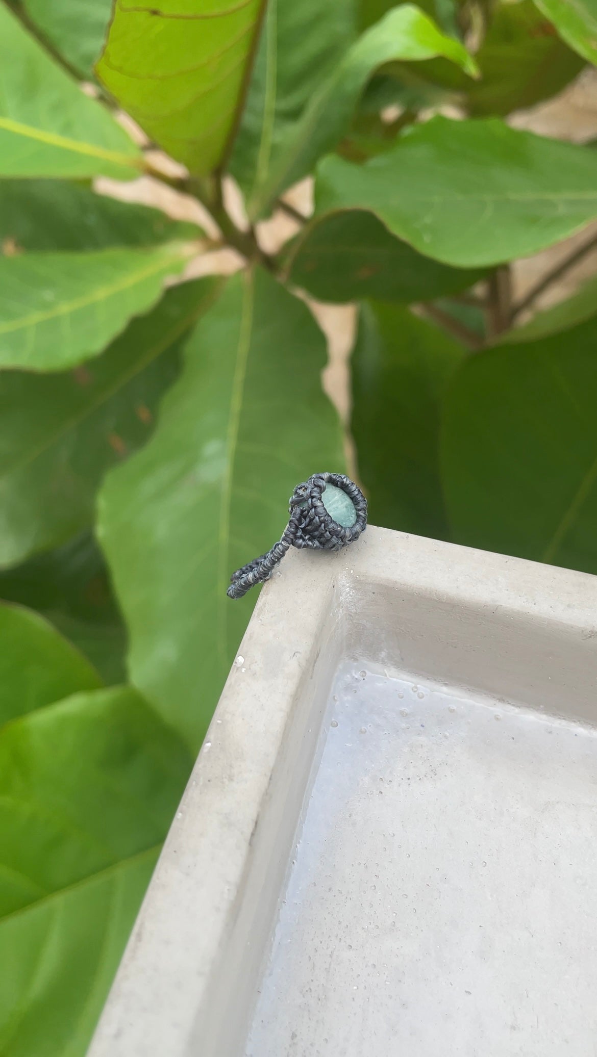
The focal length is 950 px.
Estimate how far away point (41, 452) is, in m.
0.350
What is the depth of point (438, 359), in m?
0.417
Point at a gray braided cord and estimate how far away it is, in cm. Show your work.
Pixel: (305, 530)
Edge pixels: (228, 594), (357, 486)
Size in pixels = √((357 − 228)² + (594 − 486)²) = 168 px
True size ≈ 3.2 cm
Depth = focal length × true size / size in pixels = 950 × 3.2 / 168 = 18.1 cm
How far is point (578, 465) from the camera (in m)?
0.313
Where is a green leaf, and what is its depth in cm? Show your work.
Pixel: (217, 490)
Edge pixels: (153, 702), (276, 283)
Size in pixels = √((276 − 153)² + (702 − 283)²) = 437 px
True size ≈ 13.4 cm
Depth = focal length × true size / size in pixels = 950 × 13.4 / 437 = 29.1 cm
